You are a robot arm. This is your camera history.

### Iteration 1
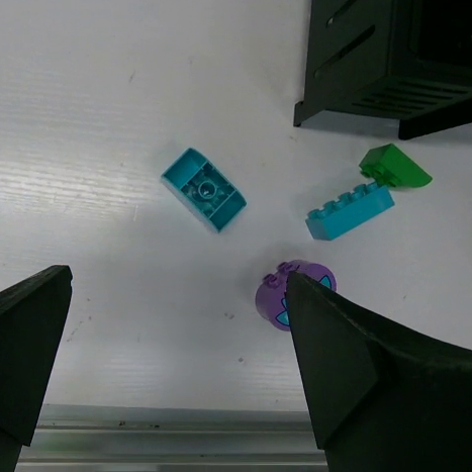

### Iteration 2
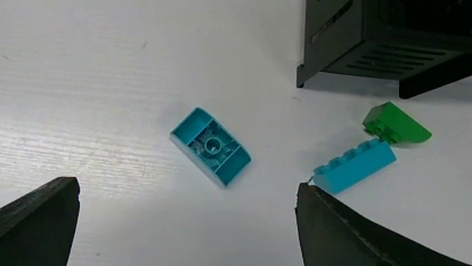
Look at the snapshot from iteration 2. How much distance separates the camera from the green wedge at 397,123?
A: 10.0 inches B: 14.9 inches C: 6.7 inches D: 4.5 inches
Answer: B: 14.9 inches
